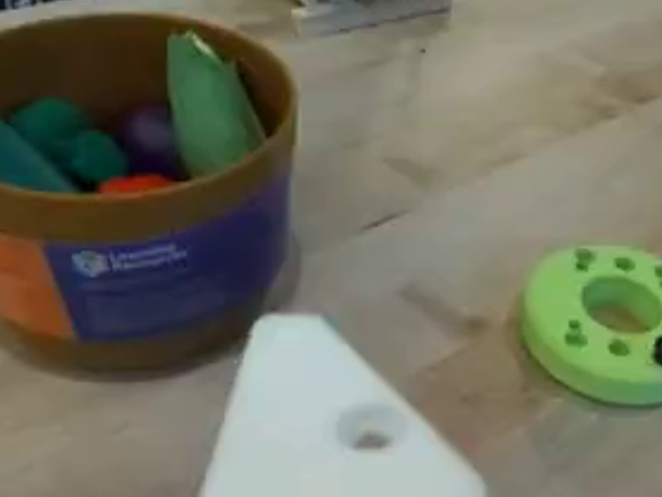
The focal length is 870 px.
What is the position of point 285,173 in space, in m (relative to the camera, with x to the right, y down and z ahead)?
(-0.017, -0.030, 0.349)

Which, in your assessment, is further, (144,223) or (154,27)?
(154,27)

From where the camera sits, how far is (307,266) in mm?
426

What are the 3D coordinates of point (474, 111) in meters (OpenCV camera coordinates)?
(0.090, -0.087, 0.540)

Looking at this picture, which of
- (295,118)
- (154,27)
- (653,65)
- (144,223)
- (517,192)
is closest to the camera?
(144,223)

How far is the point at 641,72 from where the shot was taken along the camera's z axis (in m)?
0.589

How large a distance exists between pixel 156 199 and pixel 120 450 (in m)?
0.102

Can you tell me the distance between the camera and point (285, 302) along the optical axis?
0.407 m

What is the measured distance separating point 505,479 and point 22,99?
0.258 metres

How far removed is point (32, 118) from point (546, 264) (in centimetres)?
23.0

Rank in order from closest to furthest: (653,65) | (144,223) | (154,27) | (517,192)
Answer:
(144,223) → (154,27) → (517,192) → (653,65)

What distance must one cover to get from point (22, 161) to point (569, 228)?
0.262 metres

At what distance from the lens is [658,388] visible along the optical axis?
348 millimetres

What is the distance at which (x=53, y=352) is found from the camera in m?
0.366

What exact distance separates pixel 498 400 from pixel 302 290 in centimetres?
10.6

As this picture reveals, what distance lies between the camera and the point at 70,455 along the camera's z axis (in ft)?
1.132

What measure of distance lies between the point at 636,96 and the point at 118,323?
38.2 cm

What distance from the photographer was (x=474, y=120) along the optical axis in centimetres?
53.2

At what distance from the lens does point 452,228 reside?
451 millimetres

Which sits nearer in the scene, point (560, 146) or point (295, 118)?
point (295, 118)

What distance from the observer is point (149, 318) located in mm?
346

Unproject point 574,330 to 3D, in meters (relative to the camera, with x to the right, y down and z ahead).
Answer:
(0.106, 0.036, 0.368)
